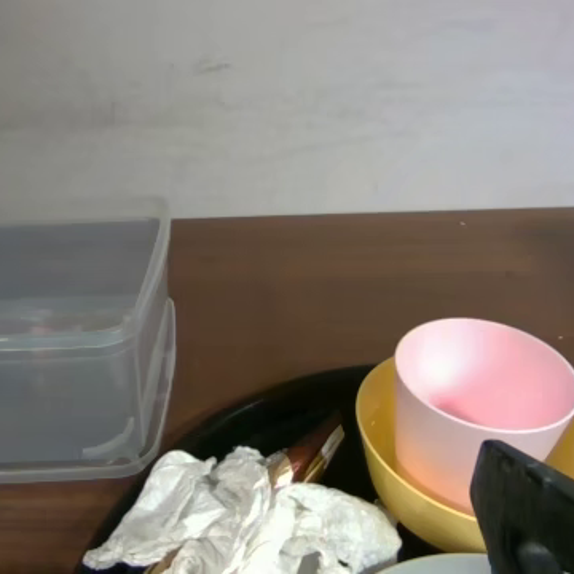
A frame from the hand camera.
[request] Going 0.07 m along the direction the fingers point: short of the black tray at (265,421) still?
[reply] yes
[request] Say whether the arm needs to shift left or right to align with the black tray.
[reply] right
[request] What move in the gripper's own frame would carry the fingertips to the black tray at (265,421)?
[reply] 0.025 m to the right, then 0.144 m down, then 0.183 m forward
